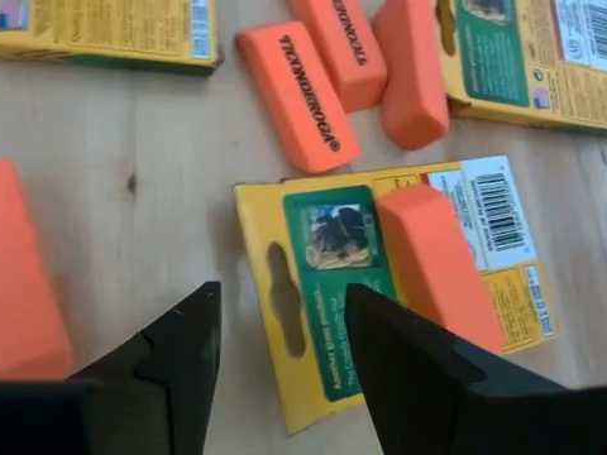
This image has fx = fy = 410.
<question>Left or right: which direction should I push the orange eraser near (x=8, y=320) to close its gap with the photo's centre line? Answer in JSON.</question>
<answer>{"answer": "right"}</answer>
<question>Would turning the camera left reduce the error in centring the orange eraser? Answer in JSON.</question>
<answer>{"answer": "yes"}</answer>
